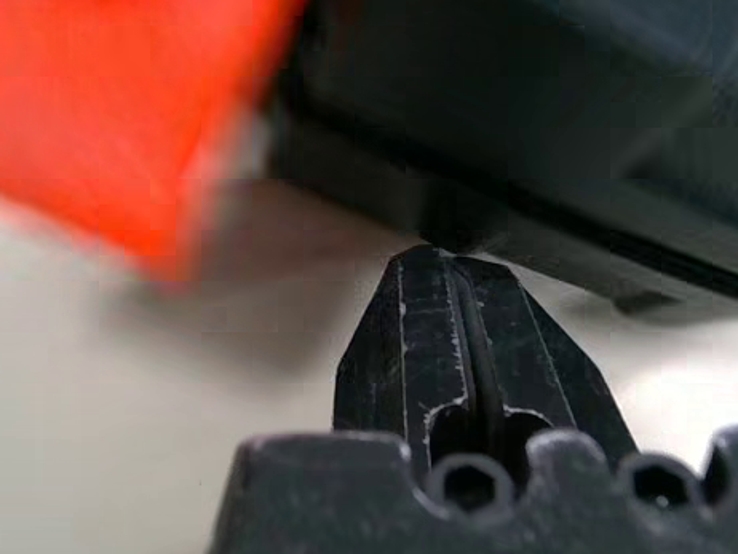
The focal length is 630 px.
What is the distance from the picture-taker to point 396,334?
7.0 cm

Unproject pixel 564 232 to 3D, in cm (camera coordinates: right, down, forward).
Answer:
(2.7, -0.6, 8.4)

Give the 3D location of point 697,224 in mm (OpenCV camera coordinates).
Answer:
(41, -7, 77)

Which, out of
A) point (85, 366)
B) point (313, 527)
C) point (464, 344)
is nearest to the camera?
point (313, 527)

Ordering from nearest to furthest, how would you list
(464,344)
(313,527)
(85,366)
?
(313,527) < (464,344) < (85,366)

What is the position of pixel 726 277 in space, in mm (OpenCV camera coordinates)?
(53, 0, 91)

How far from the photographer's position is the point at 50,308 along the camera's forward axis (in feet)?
0.306

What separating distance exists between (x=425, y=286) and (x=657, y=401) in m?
0.058

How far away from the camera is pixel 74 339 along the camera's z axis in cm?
9.3

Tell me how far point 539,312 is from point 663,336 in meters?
0.055

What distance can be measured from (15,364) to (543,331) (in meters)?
0.072

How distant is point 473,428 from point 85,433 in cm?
5.7

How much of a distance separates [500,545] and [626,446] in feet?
0.066

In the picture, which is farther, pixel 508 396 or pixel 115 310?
pixel 115 310

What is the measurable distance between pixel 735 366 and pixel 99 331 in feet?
0.363

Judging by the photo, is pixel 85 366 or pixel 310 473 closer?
pixel 310 473

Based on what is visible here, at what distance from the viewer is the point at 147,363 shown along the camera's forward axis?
0.309 feet

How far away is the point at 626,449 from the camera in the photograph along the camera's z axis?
0.198 feet

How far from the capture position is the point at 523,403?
62 mm

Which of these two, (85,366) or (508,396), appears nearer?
(508,396)

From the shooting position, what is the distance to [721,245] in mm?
80

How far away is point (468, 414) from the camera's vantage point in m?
0.063

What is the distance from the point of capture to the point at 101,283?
0.316 feet
